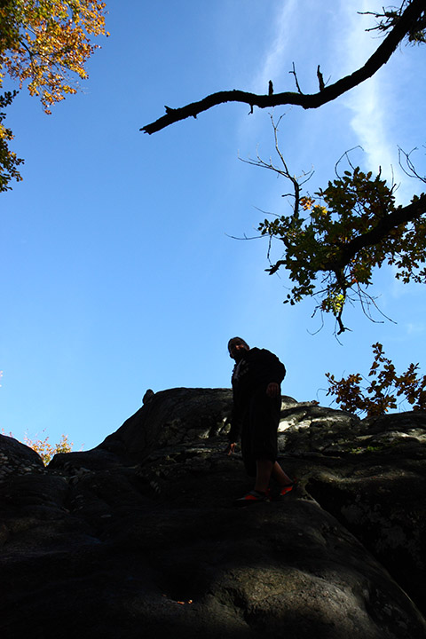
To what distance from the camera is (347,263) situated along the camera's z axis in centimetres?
765

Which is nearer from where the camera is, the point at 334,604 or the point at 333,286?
the point at 334,604

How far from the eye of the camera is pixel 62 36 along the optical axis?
14523mm

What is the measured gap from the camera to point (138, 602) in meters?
2.39

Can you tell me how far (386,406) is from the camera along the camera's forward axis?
12750 mm

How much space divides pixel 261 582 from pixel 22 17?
51.9 feet

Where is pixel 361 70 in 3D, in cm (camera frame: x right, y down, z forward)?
(189, -317, 541)

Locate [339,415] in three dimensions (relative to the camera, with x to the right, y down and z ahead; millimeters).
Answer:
(2474, 1884, 8320)

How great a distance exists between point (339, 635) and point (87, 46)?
17.7 m

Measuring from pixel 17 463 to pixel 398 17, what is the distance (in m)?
9.29

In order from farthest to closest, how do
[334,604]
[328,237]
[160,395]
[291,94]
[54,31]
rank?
[54,31]
[160,395]
[328,237]
[291,94]
[334,604]

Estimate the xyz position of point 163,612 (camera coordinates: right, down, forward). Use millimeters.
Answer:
(-268, 1595, 2312)

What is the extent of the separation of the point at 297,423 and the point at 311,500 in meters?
4.01

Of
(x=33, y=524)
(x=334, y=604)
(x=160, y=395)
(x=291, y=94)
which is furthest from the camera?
(x=160, y=395)

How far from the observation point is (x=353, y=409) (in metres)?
13.6

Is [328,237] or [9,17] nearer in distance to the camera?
[328,237]

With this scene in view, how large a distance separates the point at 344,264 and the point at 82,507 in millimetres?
5684

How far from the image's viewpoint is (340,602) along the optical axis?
2.61 meters

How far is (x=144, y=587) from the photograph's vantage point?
264 centimetres

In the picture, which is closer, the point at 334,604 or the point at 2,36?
the point at 334,604

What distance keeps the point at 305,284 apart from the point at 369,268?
1.52 meters

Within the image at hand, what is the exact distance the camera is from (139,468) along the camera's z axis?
6.60m

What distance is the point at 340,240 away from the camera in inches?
312
